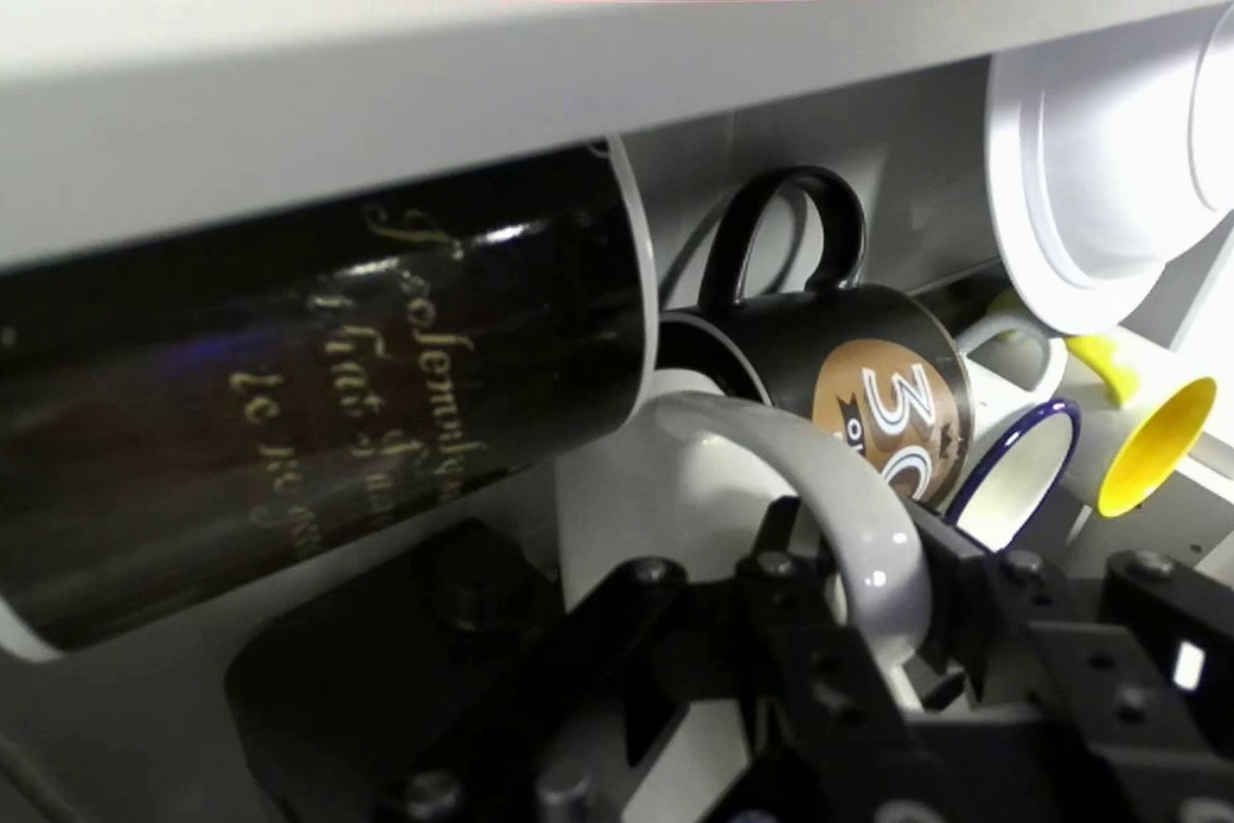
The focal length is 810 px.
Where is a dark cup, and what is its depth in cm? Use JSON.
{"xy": [835, 351], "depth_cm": 23.3}
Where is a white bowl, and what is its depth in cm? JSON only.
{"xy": [1130, 108], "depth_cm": 27.0}
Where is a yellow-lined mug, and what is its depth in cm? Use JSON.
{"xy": [1140, 393], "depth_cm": 35.6}
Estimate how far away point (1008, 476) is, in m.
0.362
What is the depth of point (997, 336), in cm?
36.7
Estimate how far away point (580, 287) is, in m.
0.133
